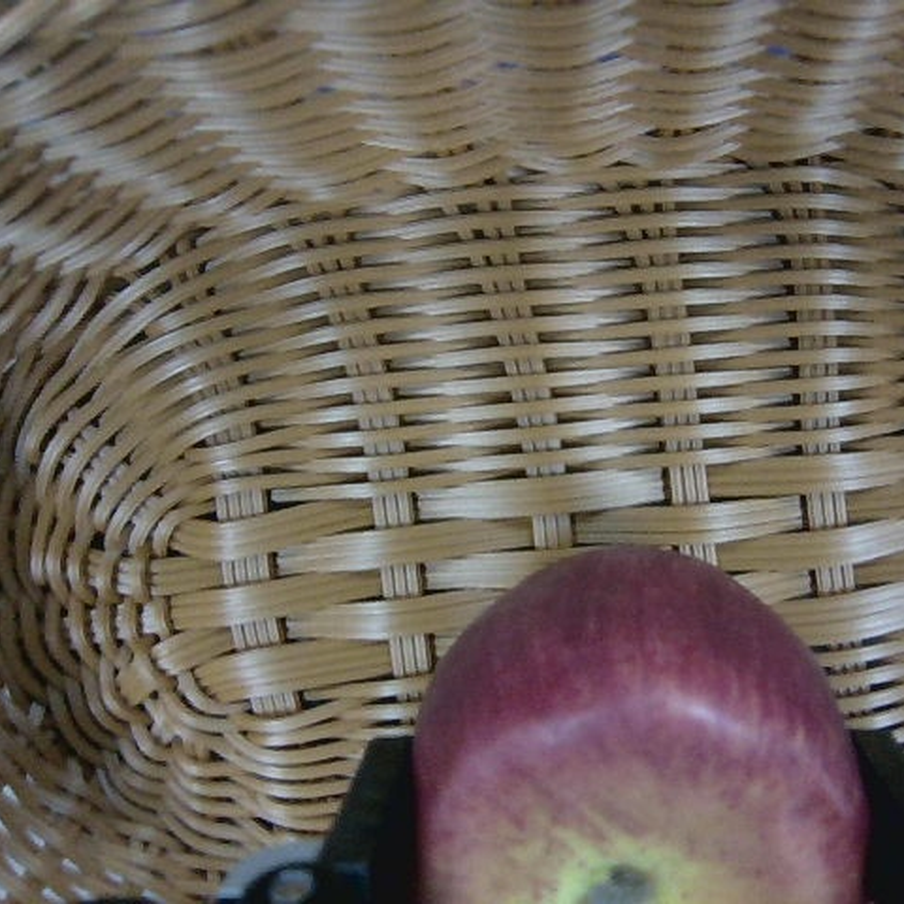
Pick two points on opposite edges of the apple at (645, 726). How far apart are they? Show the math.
Actual span ≈ 6.3 cm
Endpoints: (417, 726), (844, 726)
Span in pixels = 844 − 417 = 427 px
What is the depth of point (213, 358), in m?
0.187
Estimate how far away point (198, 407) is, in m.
0.189
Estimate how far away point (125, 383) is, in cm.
18.9
